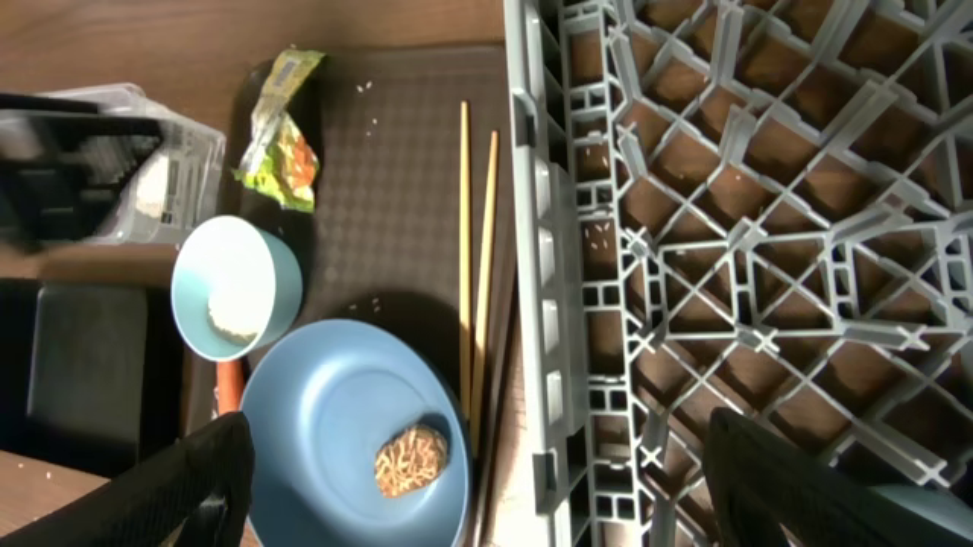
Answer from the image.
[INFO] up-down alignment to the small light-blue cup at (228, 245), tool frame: down: 8.7 cm
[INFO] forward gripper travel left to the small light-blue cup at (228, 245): 32.6 cm
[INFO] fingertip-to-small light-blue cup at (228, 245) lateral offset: left: 22.3 cm
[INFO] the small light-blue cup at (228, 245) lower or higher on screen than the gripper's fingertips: higher
